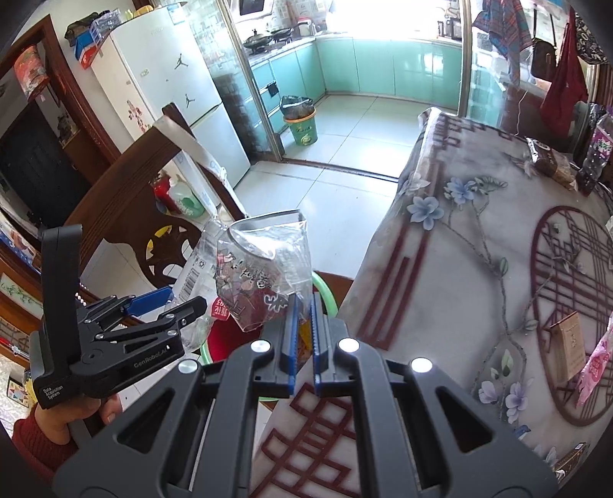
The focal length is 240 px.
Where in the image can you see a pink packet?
(597, 364)

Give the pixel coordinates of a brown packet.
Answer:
(551,164)

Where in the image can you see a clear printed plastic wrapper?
(260,264)

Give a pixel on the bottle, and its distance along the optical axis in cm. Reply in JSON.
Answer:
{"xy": [192, 268], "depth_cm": 20.4}

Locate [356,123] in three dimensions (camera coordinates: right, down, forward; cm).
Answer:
(46.7, -105.6, 191.1)

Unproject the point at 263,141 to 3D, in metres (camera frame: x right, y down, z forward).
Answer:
(-0.332, -0.777, 1.728)

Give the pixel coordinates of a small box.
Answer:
(567, 344)

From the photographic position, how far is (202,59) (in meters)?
1.04

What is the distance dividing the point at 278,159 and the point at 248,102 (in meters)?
0.53

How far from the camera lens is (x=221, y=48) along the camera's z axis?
1.09 m

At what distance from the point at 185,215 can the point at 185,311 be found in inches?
66.17

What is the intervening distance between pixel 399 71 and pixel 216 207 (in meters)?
2.35

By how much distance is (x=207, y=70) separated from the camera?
111.9 cm

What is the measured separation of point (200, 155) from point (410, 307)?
46.2 cm

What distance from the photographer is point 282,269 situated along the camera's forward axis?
12.5 centimetres

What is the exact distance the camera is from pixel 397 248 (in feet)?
0.99

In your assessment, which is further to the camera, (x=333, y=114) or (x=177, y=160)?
(x=333, y=114)

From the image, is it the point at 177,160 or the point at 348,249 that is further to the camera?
the point at 348,249

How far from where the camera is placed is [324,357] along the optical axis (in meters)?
0.08

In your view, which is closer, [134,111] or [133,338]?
[133,338]

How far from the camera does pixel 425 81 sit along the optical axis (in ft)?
5.77

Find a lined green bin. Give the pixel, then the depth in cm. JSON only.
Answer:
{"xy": [303, 122], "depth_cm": 166.5}

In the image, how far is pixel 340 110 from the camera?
2.14 metres
